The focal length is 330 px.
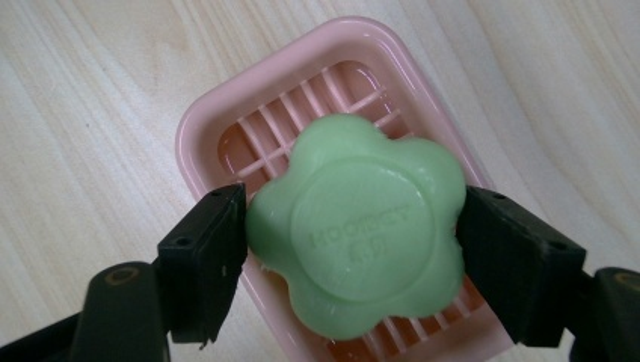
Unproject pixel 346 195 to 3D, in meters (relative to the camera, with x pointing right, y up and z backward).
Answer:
(0.006, -0.003, -0.073)

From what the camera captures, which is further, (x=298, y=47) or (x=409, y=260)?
(x=298, y=47)

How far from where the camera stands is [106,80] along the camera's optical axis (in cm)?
14.3

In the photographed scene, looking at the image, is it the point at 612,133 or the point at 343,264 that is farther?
the point at 612,133

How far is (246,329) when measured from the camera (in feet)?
0.465

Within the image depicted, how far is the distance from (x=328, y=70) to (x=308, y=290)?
7.5 centimetres

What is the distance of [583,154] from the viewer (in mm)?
134

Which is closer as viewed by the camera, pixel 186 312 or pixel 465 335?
pixel 186 312

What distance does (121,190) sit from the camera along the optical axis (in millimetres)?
144

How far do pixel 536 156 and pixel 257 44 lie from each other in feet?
0.414

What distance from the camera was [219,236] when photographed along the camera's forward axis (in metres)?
0.074

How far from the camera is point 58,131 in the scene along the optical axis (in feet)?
0.474

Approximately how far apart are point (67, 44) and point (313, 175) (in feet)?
0.469

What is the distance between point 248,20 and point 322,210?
105 millimetres

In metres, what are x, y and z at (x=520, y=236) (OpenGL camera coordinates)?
(0.042, -0.012, -0.069)

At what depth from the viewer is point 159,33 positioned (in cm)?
14.2

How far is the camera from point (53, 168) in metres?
0.145
